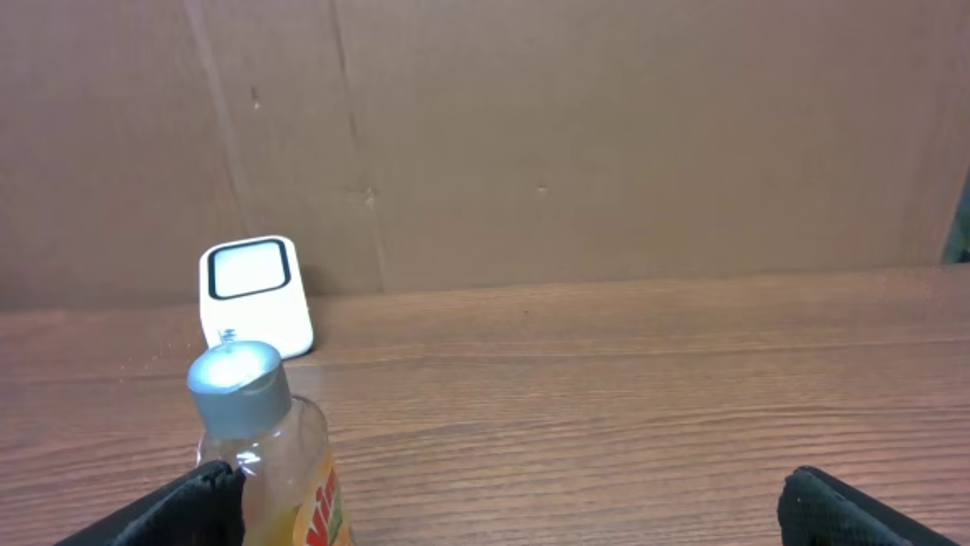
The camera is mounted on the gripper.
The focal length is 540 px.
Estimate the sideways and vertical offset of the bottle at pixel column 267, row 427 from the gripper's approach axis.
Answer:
0.092 meters left, 0.050 meters down
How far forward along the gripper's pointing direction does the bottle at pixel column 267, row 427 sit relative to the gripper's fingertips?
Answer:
0.080 meters
